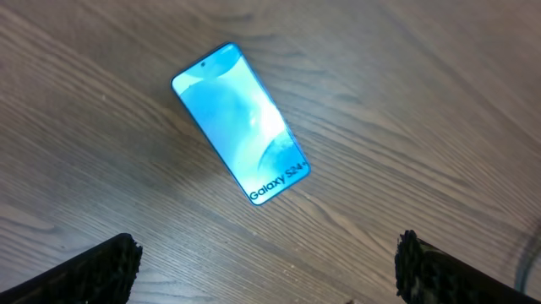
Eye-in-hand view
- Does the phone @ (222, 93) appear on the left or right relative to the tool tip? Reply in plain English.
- Aligning the TCP with the phone @ (222, 93) requires a shift to the left.
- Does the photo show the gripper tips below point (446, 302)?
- No.
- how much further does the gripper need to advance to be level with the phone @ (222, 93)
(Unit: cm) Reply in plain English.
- For the fingertips to be even with the phone @ (222, 93), the arm must advance 19 cm.
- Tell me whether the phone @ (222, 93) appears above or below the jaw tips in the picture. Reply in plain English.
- In the picture, the phone @ (222, 93) is above the jaw tips.
